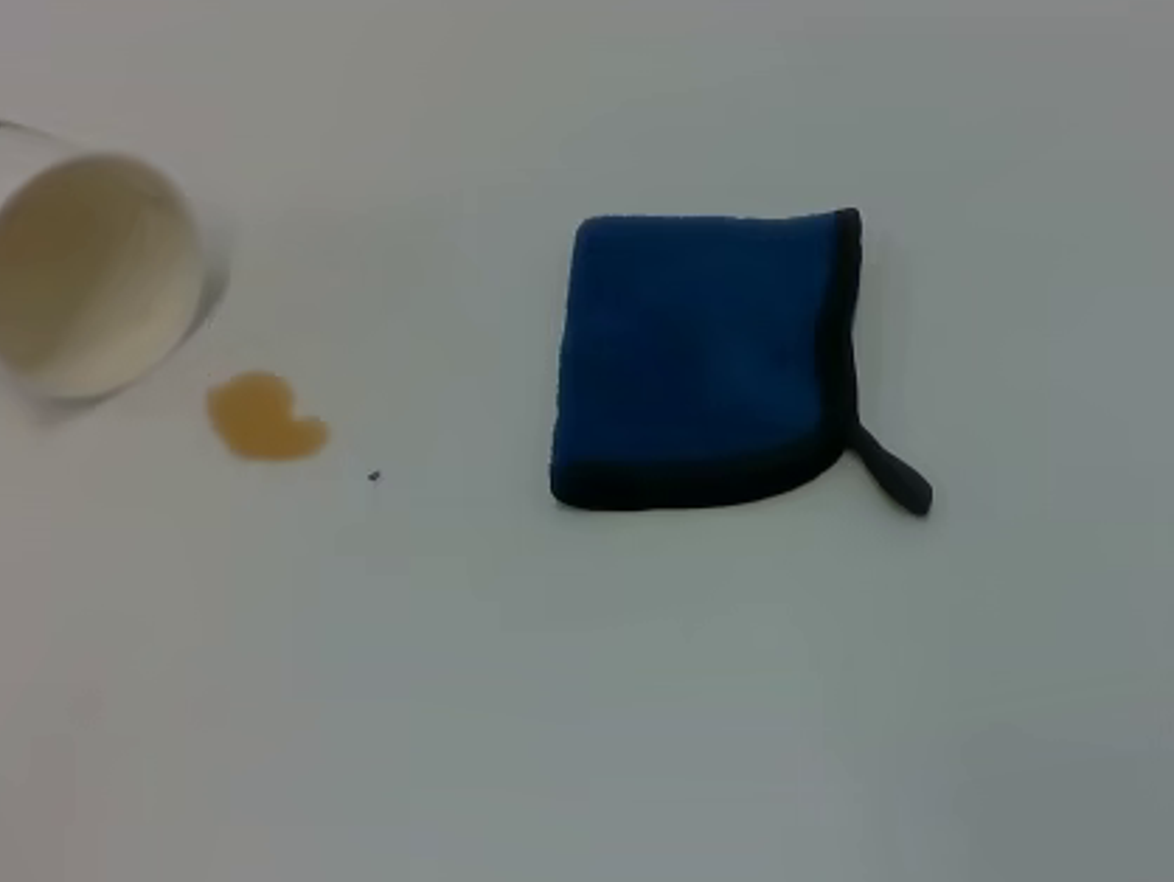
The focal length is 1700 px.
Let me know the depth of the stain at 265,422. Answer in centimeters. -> It's roughly 61.7 centimeters from the lens.
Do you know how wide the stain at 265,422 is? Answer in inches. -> About 1.2 inches, judging by the image.
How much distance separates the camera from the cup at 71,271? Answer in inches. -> It's about 24.5 inches away.
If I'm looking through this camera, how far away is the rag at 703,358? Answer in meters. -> It's about 0.602 meters away.
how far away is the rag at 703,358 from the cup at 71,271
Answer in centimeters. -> About 23.3 centimeters, straight-line.
